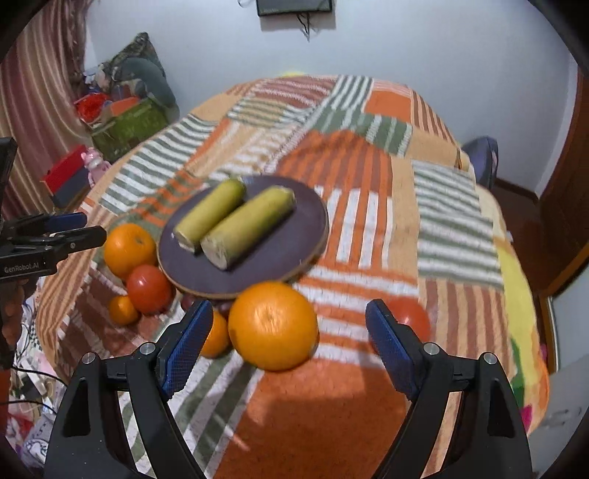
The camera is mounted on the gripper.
Of the point at column 438, row 180 and the point at column 295, row 255, the lower depth value goes to the point at column 295, row 255.
The point at column 291, row 137 has a depth from the camera of 37.3 centimeters.
The point at column 200, row 100 sits 125.2 centimeters from the camera.
Comparing how far the point at column 152, row 86 and the point at column 454, row 174 are from the camera, the farther is the point at column 152, row 86.
In camera coordinates, the point at column 443, row 255 has a depth of 20.8 centimeters.
